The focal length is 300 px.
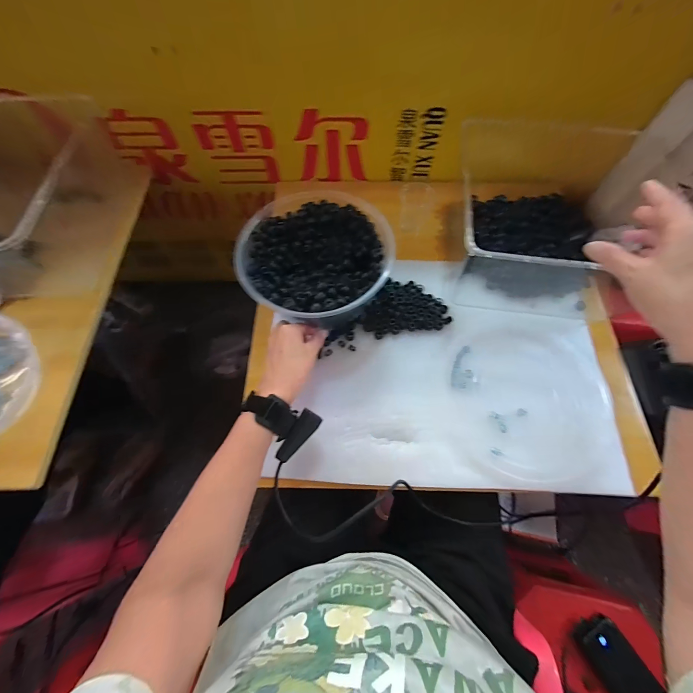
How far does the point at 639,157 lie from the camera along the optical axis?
1.689 ft

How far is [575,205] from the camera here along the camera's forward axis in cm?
63.5

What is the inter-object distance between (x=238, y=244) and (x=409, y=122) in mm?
399

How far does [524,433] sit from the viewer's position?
440 millimetres

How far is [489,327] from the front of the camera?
0.505 m

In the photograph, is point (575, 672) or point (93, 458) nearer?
point (575, 672)

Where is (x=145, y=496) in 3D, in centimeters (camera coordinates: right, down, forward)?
(-63.6, 47.5, 93.6)

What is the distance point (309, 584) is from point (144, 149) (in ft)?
2.701

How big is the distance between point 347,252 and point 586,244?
0.331 m

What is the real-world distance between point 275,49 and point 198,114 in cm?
18.9

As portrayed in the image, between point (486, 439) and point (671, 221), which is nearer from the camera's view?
point (671, 221)

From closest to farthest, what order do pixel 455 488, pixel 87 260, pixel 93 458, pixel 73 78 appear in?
pixel 455 488
pixel 87 260
pixel 73 78
pixel 93 458

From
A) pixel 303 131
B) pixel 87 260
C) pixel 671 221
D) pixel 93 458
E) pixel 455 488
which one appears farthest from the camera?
pixel 93 458

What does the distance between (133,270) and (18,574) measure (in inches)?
40.40

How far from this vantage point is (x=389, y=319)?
505 mm

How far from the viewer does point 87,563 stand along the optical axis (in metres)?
0.678

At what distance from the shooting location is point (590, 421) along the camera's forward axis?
439 millimetres

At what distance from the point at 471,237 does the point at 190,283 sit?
1.427 meters

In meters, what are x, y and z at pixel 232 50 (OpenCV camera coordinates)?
(-0.204, -0.531, 0.529)

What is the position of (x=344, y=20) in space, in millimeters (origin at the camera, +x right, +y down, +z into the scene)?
(-4, -585, 530)

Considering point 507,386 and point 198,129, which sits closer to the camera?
point 507,386

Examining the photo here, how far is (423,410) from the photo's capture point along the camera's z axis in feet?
1.485

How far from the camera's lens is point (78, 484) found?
992 millimetres
